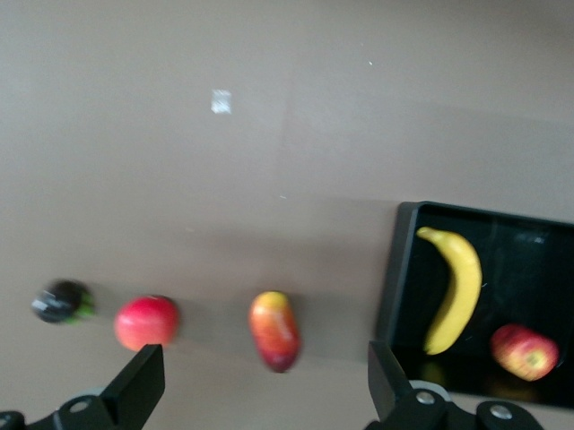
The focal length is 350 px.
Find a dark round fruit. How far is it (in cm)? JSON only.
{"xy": [61, 301], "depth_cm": 48.2}
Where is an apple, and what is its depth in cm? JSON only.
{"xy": [525, 351], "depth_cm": 48.1}
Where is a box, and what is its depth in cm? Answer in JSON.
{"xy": [399, 269], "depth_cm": 43.7}
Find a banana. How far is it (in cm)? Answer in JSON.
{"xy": [455, 287], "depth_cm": 49.9}
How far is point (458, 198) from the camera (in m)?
0.508
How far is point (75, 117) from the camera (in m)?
0.496
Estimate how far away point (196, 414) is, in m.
0.562
